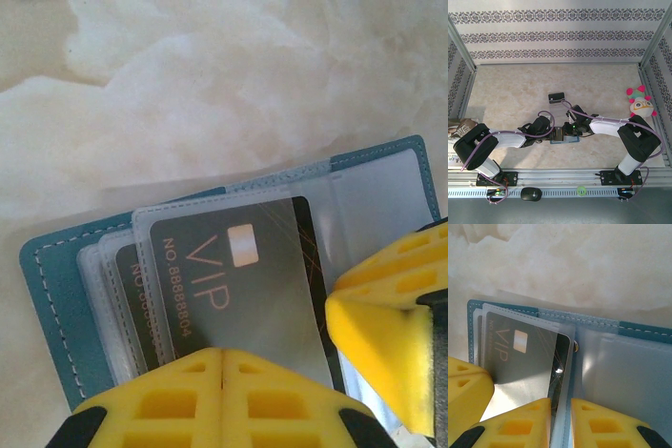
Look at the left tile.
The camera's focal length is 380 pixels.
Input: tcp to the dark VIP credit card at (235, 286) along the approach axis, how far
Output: ~2 centimeters.
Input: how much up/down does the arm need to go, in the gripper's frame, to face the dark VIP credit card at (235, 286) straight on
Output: 1 centimeter up.
